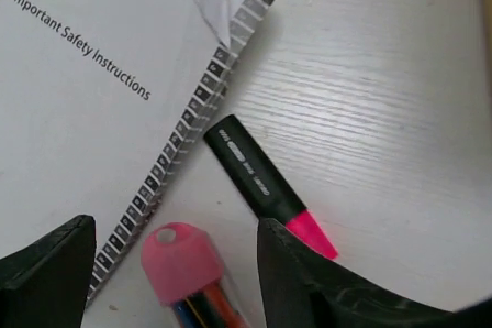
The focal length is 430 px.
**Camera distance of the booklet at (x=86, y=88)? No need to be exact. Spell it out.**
Two hundred ninety-five millimetres.

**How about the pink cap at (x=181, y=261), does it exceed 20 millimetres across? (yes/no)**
Yes.

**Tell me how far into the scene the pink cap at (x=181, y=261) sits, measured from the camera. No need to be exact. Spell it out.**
Two hundred forty millimetres.

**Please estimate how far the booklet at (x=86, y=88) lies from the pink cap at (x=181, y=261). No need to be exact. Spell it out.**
One hundred thirty-seven millimetres.

